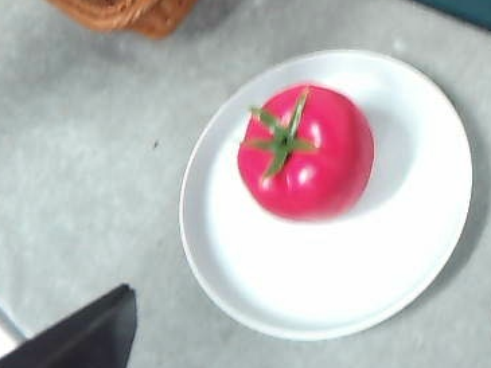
the tomato span across - 2.9 inches.
the plate seen at (297, 280) to the tomato seen at (307, 148) dist - 3.4 inches.
width of the plate - 7.3 inches.
camera depth of the tomato - 13.0 inches.
